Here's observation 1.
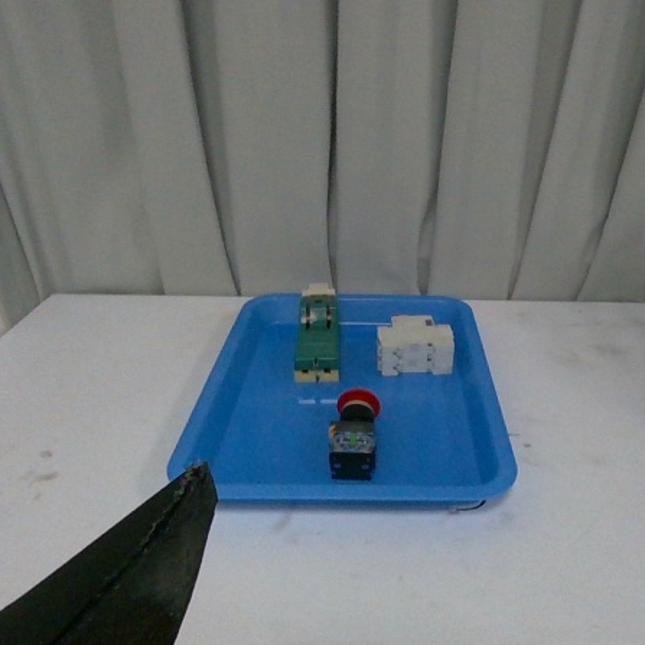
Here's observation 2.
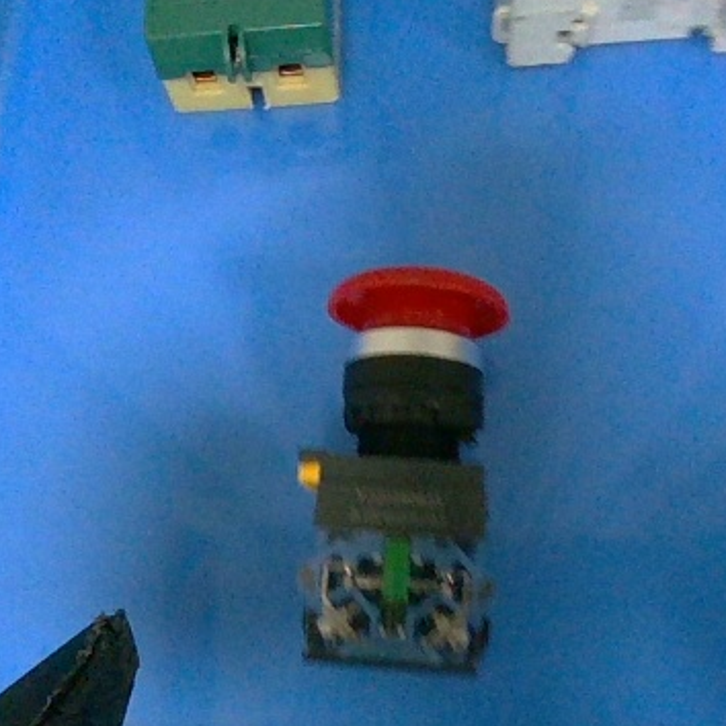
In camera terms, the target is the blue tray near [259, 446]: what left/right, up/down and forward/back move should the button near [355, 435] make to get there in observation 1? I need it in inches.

Left 3.4 in, down 0.6 in, forward 1.3 in

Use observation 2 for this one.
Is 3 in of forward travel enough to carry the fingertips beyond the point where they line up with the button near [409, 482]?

Yes

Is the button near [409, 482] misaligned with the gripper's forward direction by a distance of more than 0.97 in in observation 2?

No

